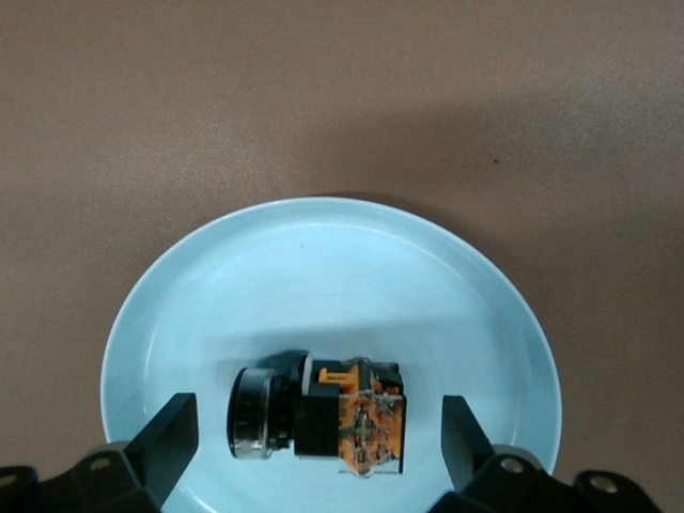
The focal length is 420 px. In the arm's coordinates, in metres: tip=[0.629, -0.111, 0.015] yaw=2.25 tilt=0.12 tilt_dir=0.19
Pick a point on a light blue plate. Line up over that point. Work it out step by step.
Light blue plate: at (340, 278)
Where the gripper would land: (319, 417)
Gap right in the image ≈ 0.009 m
Gap up in the image ≈ 0.054 m
Image right, in the arm's axes = (cos(yaw), sin(yaw)) = (cos(2.25), sin(2.25)) = (-0.628, 0.778)
Image up, in the arm's axes = (-sin(yaw), cos(yaw)) = (-0.778, -0.628)
Move = gap right × image right + gap up × image up = 0.009 × (-0.628, 0.778) + 0.054 × (-0.778, -0.628) = (-0.048, -0.027) m
Target = tip + move = (0.629, -0.111) + (-0.048, -0.027) = (0.581, -0.138) m
Distance to move = √((-0.048)² + (-0.027)²) = 0.055 m
Already lined up (within 0.02 m)? 0.055 ≥ 0.02, so no
